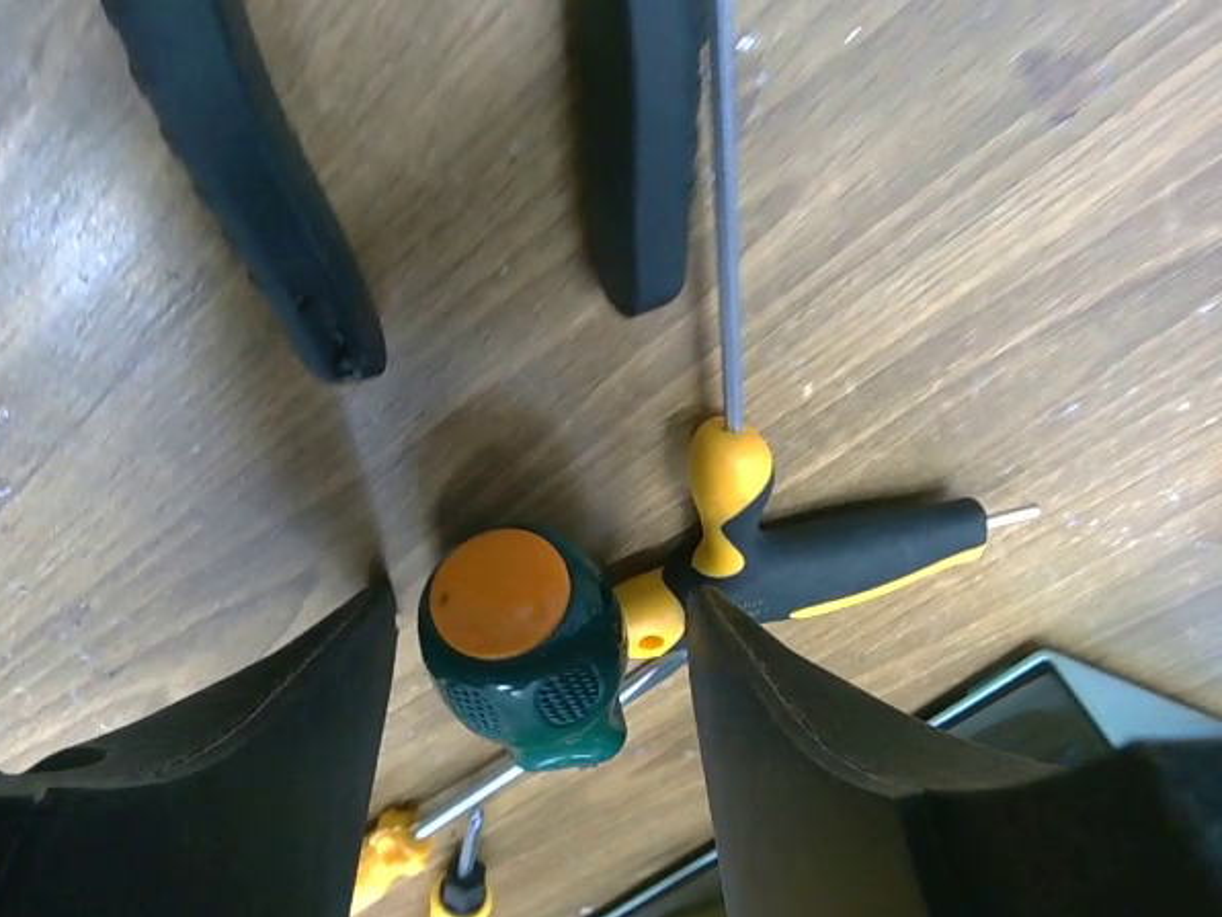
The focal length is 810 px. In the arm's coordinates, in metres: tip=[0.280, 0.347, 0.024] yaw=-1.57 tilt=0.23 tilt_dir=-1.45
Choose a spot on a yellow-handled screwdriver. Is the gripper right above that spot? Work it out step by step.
Yellow-handled screwdriver: pixel (458, 901)
Going straight down, the gripper lands at: (538, 603)
Error right in the image ≈ -0.031 m
Error up in the image ≈ -0.138 m
Image right, in the arm's axes = (cos(yaw), sin(yaw)) = (cos(-1.57), sin(-1.57)) = (0.001, -1.000)
Image up, in the arm's axes = (-sin(yaw), cos(yaw)) = (1.000, 0.001)
Move = error right · image right + error up · image up = -0.031 · (0.001, -1.000) + (-0.138) · (1.000, 0.001) = (-0.138, 0.031) m
Target = tip + move = (0.280, 0.347) + (-0.138, 0.031) = (0.142, 0.378) m
Distance to move = √((-0.138)² + 0.031²) = 0.141 m
Lined up (within 0.02 m)? 0.141 ≥ 0.02, so no
